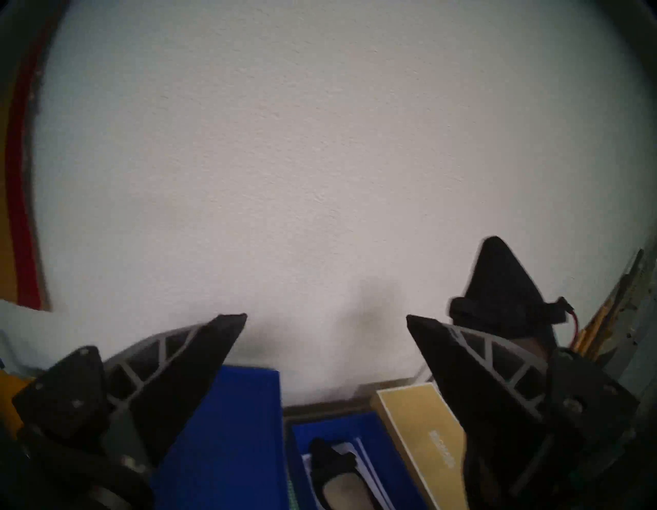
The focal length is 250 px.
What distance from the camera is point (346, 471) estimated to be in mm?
370

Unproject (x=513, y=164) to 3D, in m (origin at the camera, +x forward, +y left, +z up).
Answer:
(0.341, -0.283, 0.135)

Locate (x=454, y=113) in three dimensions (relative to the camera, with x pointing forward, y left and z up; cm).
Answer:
(27.5, -15.3, 16.7)

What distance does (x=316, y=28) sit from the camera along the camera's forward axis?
0.20 meters

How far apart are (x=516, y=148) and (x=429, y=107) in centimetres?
17.5

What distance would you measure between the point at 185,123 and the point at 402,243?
299 mm

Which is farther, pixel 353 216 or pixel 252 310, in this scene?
pixel 252 310

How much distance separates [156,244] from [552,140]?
0.59m

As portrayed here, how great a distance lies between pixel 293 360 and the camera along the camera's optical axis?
1.399ft

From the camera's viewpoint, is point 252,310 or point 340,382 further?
point 340,382

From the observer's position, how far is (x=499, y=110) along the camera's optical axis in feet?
0.94

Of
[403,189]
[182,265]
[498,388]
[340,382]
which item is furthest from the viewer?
[340,382]

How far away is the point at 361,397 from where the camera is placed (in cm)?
57.3

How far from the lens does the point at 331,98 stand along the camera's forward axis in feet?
0.77

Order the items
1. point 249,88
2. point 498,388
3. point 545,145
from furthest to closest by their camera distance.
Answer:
point 545,145, point 249,88, point 498,388

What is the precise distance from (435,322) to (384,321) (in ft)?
1.19

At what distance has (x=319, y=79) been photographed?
22.3 centimetres

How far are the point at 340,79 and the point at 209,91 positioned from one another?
0.12 meters

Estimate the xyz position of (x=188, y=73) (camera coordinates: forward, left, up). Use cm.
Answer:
(19.0, 12.1, 15.7)

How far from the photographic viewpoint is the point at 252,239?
29.0 cm

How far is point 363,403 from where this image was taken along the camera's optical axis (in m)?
0.59

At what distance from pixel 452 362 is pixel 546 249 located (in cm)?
60.7

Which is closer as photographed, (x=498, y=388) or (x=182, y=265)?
(x=498, y=388)
